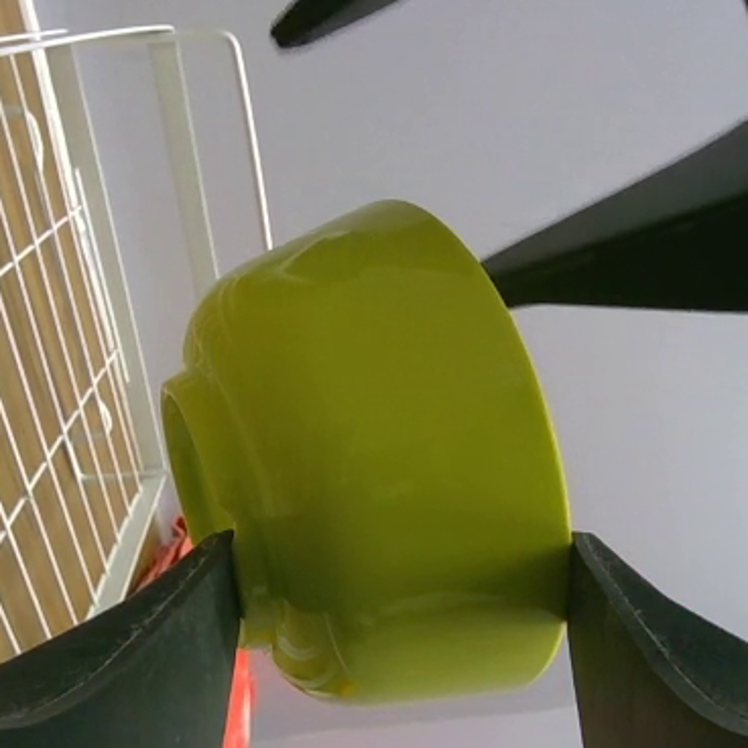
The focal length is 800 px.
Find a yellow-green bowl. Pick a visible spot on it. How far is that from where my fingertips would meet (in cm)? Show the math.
Where the fingertips would meet: pixel (403, 551), depth ≈ 14.9 cm
Yellow-green bowl: pixel (356, 419), depth ≈ 13.2 cm
Ahead = object depth − fingertip depth = 13.2 − 14.9 = -1.7 cm
Right of the fingertips ≈ -0.7 cm
Down from the fingertips ≈ -2.4 cm
Straight-line distance = √(ahead² + right² + down²) = √((-1.7)² + (-0.7)² + (-2.4)²) = 3.0 cm
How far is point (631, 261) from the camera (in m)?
0.150
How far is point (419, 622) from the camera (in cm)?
13.6
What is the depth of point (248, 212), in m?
0.599
